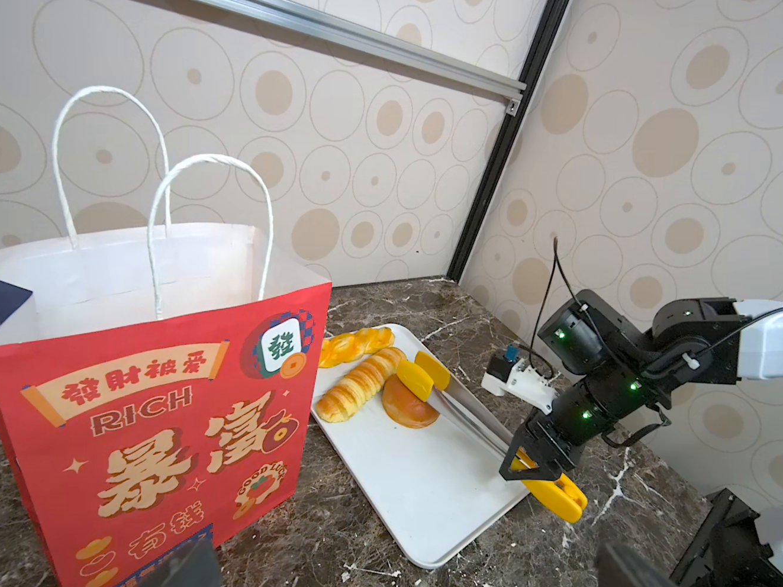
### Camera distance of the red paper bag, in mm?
~221 millimeters

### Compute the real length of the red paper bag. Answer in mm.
~284 millimeters

